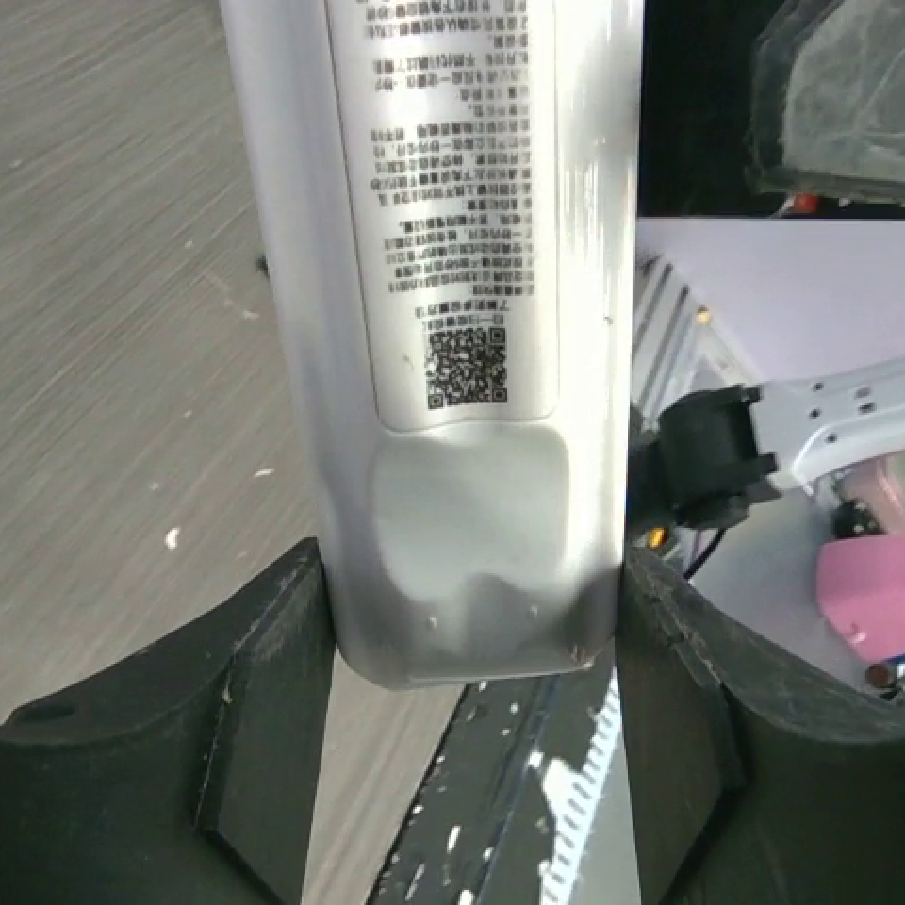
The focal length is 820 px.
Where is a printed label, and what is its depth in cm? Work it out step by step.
Position in the image: (447, 117)
Opposite edges: (354, 215), (553, 212)
Apparent size = sqrt((553 - 354)**2 + (215 - 212)**2) = 199 px
Actual size ~ 2.4 cm
Distance from the camera = focal length * actual size / apparent size = 820 * 2.4 / 199 = 9.9 cm
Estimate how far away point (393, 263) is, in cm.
10.0
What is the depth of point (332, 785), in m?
0.420
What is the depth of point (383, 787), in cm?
43.8
